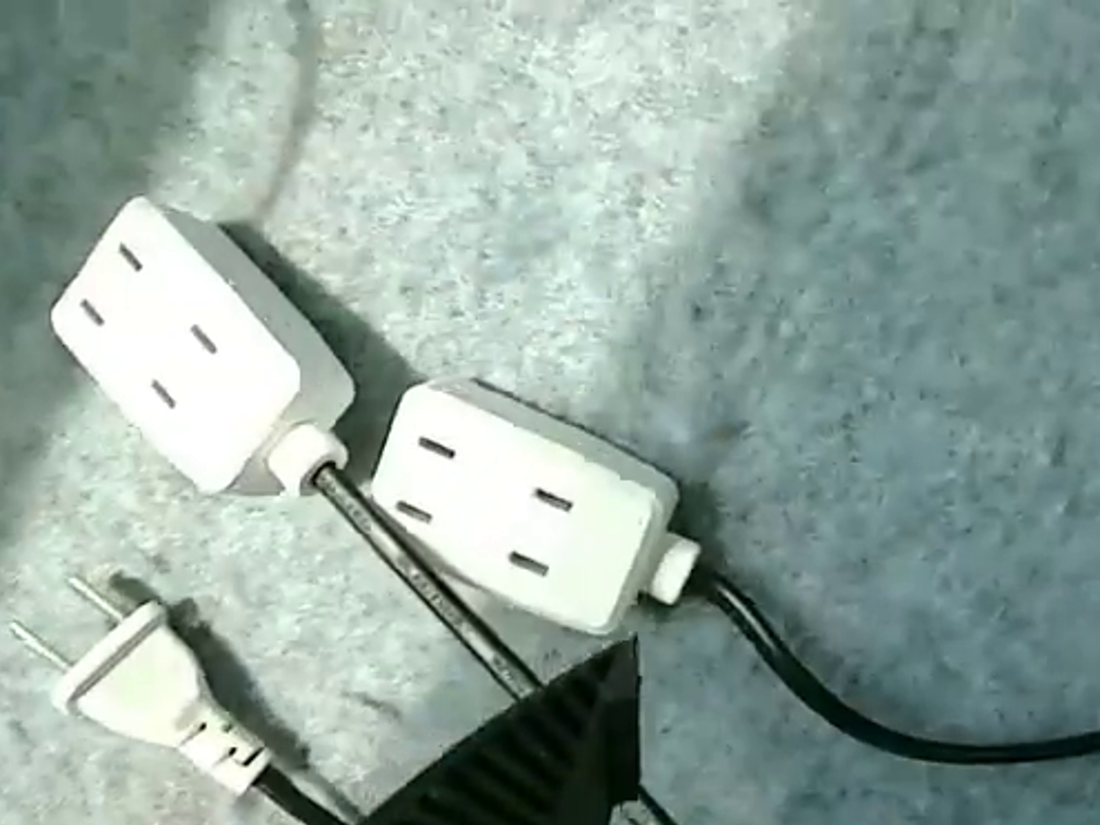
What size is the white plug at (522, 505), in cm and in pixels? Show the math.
Actual size: about 5.7 cm
Edge pixels: (386, 444), (686, 580)
Size in the image = sqrt((686 - 386)^2 + (580 - 444)^2) = 329 px
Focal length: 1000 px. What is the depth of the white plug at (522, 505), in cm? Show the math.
Depth = focal length * actual size / size in the image = 1000 * 5.7 / 329 = 17.3 cm
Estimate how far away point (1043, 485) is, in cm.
17.5
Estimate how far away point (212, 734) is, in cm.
19.4
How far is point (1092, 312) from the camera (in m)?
0.170
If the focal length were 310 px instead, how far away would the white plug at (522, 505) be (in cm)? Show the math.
Depth = focal length * actual size / size in the image = 310 * 5.7 / 329 = 5.4 cm
